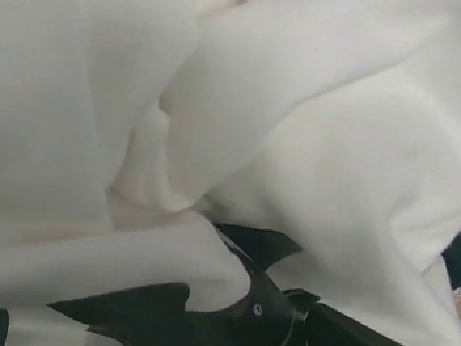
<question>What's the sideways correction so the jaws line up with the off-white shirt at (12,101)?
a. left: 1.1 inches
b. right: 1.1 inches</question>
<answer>a</answer>
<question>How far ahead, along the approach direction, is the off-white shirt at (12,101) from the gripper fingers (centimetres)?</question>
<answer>0.9 centimetres</answer>
